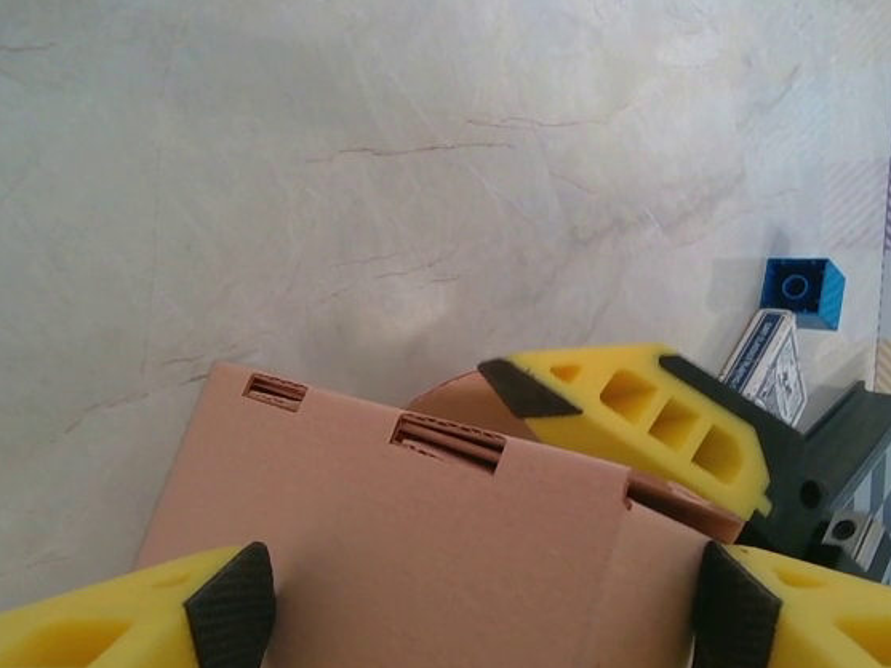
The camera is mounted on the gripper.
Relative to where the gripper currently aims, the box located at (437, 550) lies 0.6cm left and 1.0cm up.
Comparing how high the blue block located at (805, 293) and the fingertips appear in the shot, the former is higher.
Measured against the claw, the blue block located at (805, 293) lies right.
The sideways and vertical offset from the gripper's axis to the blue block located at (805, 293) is 17.9cm right and 5.2cm down.
